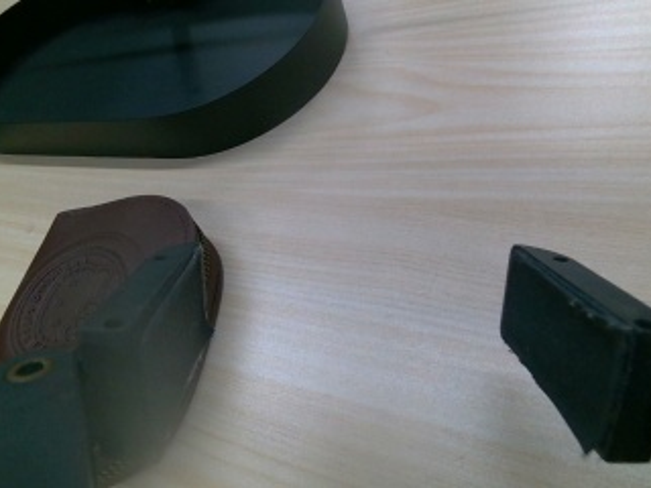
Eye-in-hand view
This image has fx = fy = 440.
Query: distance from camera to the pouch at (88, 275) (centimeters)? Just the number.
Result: 16.9
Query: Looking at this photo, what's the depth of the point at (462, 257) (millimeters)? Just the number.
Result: 159
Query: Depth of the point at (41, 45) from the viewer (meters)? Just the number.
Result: 0.352
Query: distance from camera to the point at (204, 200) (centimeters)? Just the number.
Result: 21.0
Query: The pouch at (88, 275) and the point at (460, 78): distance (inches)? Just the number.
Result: 7.1
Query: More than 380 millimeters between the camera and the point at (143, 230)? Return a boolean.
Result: False
